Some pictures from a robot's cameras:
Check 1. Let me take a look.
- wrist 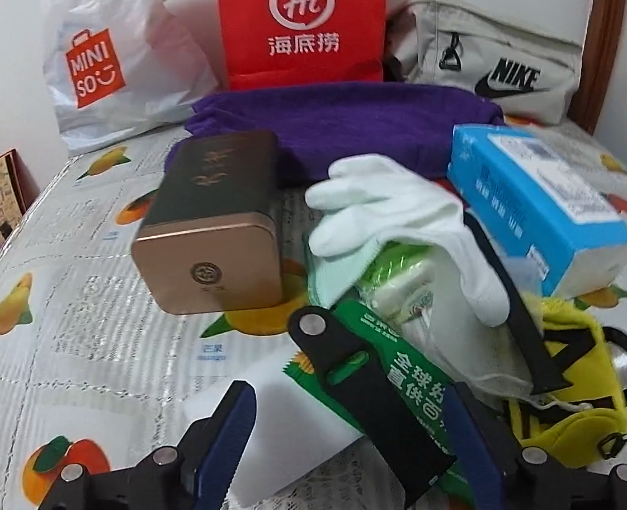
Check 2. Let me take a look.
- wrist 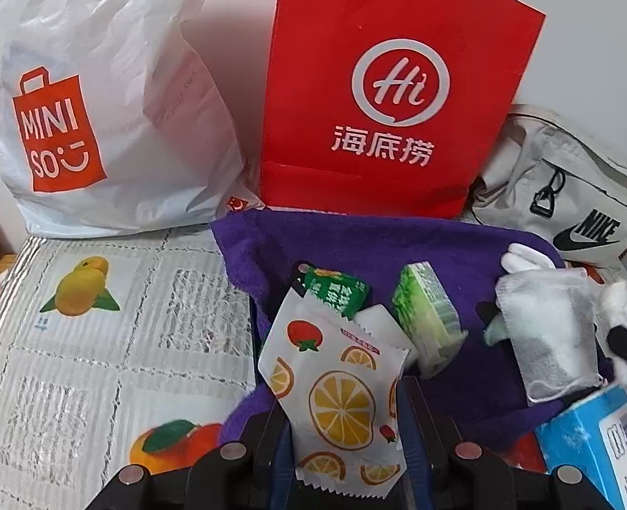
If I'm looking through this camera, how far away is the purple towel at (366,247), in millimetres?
322 mm
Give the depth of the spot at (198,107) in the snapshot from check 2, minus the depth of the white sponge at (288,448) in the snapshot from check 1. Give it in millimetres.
133 mm
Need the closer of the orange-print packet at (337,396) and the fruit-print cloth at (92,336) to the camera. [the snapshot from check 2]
the orange-print packet
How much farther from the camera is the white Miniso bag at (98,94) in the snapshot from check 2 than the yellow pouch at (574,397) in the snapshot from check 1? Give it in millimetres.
51 mm
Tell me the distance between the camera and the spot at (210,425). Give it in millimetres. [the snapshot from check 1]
84 mm
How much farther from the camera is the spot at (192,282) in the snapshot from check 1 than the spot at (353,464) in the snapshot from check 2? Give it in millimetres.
89 mm
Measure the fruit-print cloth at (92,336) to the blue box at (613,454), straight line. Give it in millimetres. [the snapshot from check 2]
419 mm
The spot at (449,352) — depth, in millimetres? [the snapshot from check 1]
135 mm
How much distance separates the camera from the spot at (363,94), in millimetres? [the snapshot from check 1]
433 mm
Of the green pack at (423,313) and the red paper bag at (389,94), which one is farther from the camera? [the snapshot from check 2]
the red paper bag
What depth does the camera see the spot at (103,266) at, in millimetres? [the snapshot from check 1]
243 mm
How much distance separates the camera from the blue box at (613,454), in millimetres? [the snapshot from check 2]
147 mm
